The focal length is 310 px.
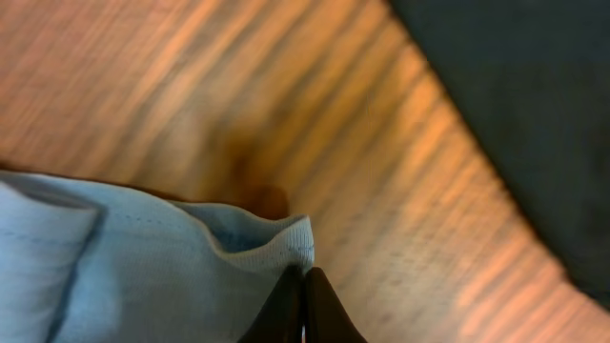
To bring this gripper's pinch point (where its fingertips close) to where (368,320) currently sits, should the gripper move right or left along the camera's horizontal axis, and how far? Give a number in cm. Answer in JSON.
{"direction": "right", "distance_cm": 2.3}

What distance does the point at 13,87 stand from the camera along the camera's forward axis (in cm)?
8.5

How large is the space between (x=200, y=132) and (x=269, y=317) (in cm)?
5.6

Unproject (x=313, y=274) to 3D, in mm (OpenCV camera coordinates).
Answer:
(3, 29, 84)

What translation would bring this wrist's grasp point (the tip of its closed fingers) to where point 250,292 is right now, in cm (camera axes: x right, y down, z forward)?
(-1.6, 0.4, 0.2)

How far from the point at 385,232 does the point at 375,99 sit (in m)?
0.043

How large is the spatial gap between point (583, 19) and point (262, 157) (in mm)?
114

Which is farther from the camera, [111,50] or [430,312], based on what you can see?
[430,312]

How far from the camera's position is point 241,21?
0.294 ft

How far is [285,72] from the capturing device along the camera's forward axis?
9.3 cm

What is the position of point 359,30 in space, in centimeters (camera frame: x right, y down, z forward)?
(1.8, -4.3, 9.4)

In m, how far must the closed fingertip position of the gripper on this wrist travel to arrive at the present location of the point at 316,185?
0.031

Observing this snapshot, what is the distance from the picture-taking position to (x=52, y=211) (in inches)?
3.38

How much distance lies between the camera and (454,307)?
110 millimetres

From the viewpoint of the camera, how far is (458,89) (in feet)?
0.324

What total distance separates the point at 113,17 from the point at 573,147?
0.151m

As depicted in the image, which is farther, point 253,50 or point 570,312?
point 570,312

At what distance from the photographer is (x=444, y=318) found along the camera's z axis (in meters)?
0.110

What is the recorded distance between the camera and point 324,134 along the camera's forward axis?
0.097 m

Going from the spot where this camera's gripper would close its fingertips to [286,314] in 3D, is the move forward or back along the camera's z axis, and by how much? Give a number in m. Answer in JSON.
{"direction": "back", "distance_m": 0.031}

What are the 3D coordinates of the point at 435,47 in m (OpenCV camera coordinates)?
(0.041, -0.038, 0.096)

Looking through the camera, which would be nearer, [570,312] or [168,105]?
[168,105]

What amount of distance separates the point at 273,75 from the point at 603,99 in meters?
0.112

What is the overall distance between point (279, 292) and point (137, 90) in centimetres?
6.8

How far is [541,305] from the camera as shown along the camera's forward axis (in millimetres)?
114
